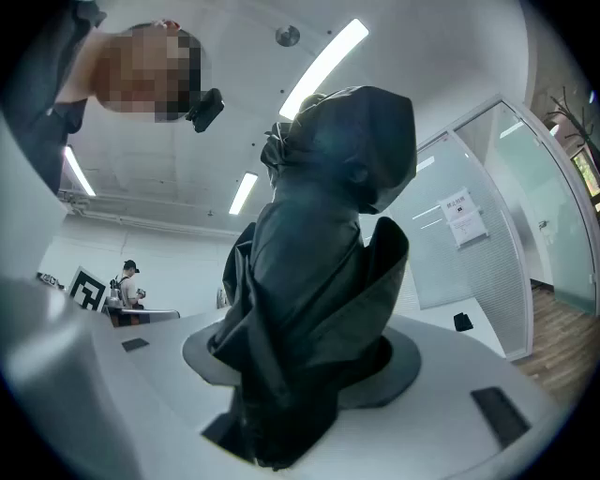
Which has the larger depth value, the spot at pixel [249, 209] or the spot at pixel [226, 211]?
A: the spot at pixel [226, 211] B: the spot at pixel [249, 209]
B
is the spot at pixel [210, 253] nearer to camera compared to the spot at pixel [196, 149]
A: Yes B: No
B
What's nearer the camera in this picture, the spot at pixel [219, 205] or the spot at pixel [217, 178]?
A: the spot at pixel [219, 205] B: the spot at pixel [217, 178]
B
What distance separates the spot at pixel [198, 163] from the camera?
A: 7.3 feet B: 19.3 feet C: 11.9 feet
A
